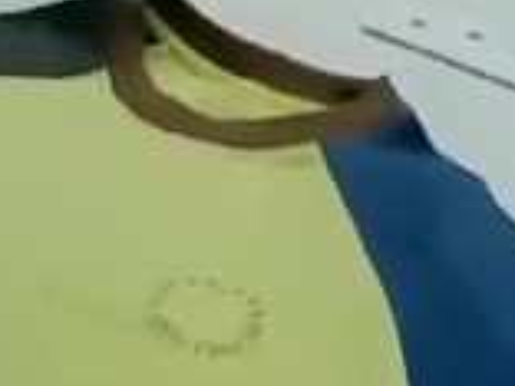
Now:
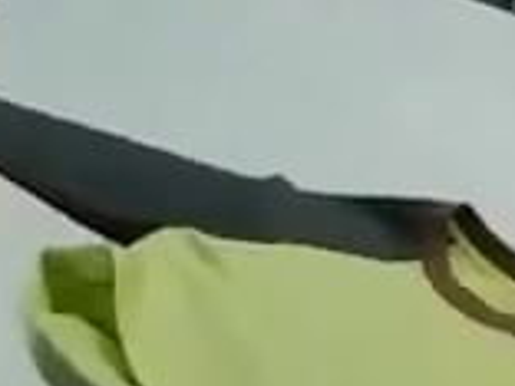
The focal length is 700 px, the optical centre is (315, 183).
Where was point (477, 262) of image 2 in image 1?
[186, 60]
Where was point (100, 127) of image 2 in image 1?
out of view
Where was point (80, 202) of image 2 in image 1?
out of view
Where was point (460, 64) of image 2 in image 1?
out of view
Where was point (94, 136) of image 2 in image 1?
out of view
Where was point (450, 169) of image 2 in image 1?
out of view
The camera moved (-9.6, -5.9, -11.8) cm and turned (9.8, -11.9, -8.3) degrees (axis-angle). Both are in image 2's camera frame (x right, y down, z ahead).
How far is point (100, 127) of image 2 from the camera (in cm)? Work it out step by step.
Match in image 1: out of view, so can't triangulate
Estimated depth ~ 59.3 cm
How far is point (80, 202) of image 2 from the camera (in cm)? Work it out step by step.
Match in image 1: out of view, so can't triangulate
Estimated depth ~ 47.3 cm
